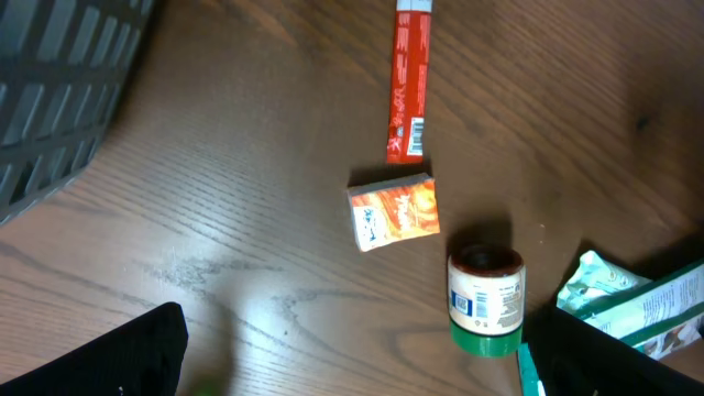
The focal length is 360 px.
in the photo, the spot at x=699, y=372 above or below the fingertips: Below
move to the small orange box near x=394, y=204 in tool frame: Right by 3.3 cm / down by 6.3 cm / forward by 19.4 cm
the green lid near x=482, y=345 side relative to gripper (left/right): Right
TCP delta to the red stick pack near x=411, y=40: Right by 4.6 cm / up by 6.0 cm / forward by 24.5 cm
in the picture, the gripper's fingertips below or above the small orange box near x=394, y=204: Below
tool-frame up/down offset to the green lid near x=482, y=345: Down by 18.6 cm
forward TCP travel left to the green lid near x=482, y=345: 15.7 cm
